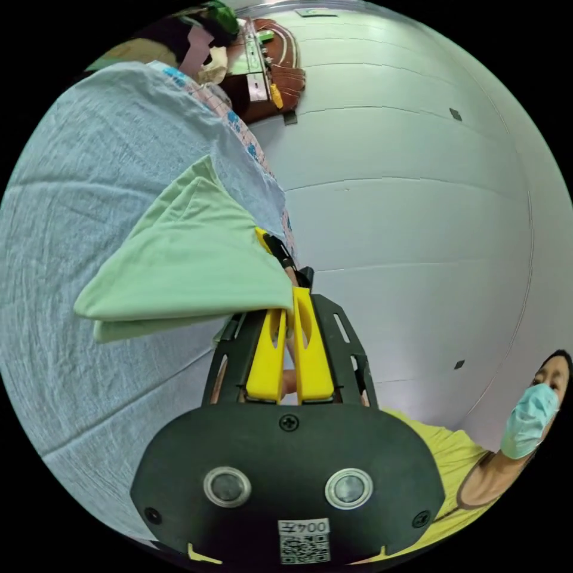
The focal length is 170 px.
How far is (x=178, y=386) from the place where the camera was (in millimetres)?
220

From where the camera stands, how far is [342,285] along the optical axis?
1172 mm

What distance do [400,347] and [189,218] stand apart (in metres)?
1.626

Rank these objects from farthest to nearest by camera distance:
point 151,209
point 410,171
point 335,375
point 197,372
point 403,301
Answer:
point 403,301
point 410,171
point 197,372
point 151,209
point 335,375

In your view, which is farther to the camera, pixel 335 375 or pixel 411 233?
pixel 411 233

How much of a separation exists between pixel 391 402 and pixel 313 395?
2223 mm

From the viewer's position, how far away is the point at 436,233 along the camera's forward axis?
0.866 metres

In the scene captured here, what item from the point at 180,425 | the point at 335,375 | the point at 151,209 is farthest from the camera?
the point at 151,209

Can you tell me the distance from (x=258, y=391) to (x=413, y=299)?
4.547 ft

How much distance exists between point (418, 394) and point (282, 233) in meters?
2.178

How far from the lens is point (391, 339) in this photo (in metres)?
1.228

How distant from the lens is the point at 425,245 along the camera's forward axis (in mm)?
919

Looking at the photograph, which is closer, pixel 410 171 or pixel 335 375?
pixel 335 375

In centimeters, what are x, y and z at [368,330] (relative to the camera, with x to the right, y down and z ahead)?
(63.9, 30.0, 124.7)

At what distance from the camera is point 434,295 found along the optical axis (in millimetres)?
1016

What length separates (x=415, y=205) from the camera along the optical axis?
84.5 cm

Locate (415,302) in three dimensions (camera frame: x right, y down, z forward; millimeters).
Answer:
(967, 77, 1074)

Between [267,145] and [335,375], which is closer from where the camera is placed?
[335,375]

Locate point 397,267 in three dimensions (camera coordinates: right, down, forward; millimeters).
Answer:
(753, -179, 1027)

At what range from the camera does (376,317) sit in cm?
119.3

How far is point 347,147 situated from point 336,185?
288 millimetres

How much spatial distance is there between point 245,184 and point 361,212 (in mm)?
798

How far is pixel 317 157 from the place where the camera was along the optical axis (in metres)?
0.892
